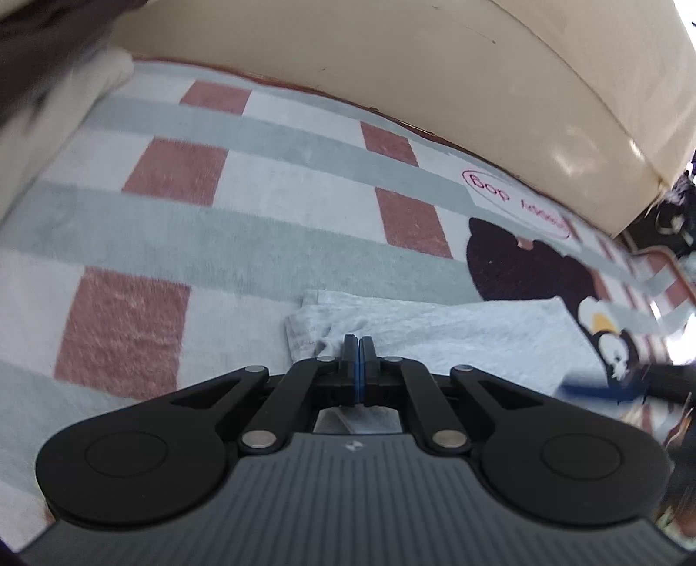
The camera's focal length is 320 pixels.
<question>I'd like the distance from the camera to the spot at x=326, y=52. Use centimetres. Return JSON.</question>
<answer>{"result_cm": 32.2}</answer>
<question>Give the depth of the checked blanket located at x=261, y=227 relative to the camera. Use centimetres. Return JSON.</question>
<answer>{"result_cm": 20.0}</answer>
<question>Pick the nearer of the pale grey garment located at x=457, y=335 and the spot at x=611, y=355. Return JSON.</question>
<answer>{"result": "pale grey garment located at x=457, y=335"}</answer>
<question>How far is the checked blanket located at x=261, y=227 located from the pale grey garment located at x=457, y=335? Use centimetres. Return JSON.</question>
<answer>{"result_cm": 14.5}</answer>
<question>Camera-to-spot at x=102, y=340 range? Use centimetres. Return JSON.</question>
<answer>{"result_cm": 11.8}</answer>
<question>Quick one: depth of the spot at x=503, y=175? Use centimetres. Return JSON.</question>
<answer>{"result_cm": 48.9}</answer>
